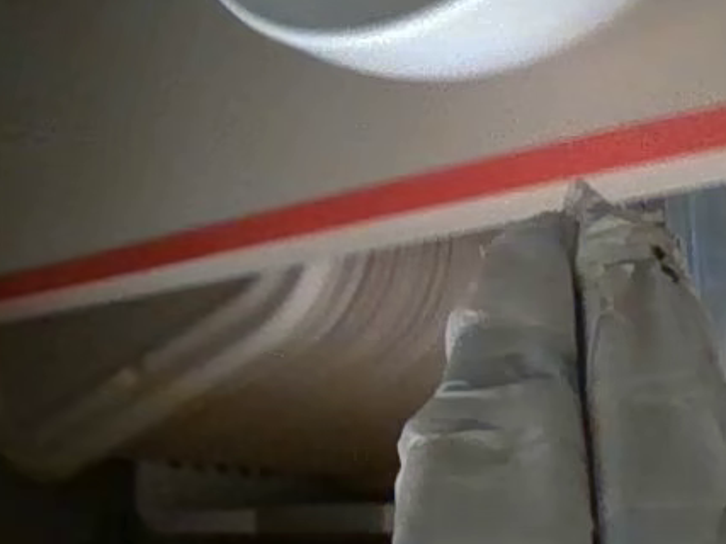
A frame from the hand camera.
the surface at (279, 385) observed depth (mm): 453
distance from camera to the surface at (124, 92) (mm): 332
the surface at (45, 60) depth estimate (mm): 359
